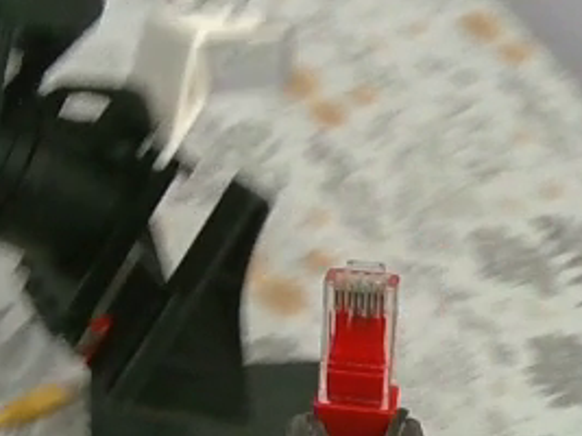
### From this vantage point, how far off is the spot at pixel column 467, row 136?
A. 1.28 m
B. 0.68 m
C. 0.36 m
B

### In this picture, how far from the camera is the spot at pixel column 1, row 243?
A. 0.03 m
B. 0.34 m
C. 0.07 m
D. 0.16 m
B

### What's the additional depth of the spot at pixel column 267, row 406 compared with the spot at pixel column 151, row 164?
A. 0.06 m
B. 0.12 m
B

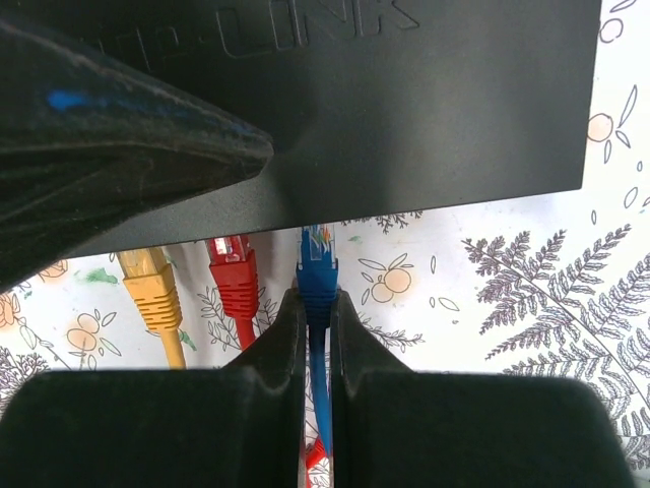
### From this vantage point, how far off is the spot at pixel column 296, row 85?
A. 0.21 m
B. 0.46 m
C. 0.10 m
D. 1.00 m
C

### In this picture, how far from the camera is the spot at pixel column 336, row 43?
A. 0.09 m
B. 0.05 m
A

